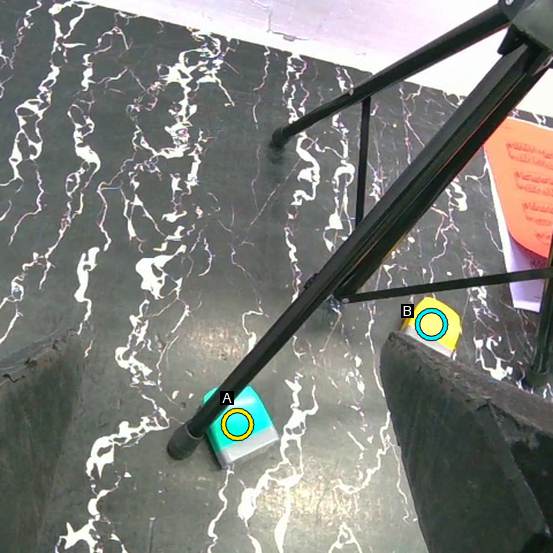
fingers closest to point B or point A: point A
